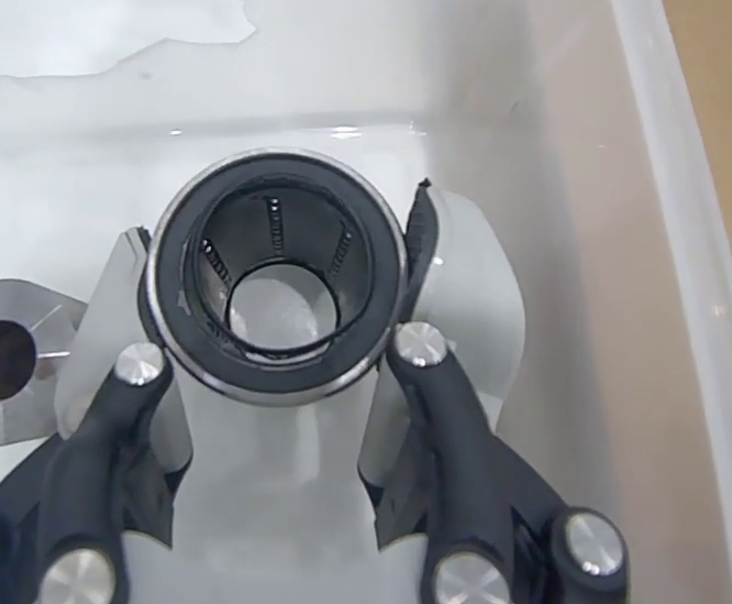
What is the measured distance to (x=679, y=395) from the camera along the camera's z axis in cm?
8.5

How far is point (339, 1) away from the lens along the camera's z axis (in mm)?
124

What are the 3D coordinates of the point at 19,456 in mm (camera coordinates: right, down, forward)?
(-109, 49, 157)

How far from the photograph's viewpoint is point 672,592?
8.9 cm

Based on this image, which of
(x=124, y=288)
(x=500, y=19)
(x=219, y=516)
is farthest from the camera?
(x=219, y=516)

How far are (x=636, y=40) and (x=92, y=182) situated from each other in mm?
165

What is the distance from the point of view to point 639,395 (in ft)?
0.31

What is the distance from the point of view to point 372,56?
0.15 m

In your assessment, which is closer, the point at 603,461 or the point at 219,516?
the point at 603,461

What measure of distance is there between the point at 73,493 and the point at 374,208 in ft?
0.23

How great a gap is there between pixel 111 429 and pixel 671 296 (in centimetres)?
8.6

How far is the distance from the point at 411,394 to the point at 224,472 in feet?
0.32

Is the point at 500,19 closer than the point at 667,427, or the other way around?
the point at 667,427

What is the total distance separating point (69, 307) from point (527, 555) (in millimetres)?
106

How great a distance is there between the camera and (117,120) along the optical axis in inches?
6.53

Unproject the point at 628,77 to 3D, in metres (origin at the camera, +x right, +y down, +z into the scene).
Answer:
(0.044, -0.038, 0.089)

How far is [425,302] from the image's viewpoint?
0.10m

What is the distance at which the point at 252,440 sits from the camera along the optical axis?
0.17m

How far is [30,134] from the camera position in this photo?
6.52 inches

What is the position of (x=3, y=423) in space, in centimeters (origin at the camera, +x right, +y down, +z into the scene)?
(-8.2, 2.8, 11.2)

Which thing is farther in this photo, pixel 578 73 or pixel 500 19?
pixel 500 19

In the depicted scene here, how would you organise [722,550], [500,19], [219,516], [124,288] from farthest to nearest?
1. [219,516]
2. [500,19]
3. [124,288]
4. [722,550]

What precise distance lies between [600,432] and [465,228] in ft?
0.15
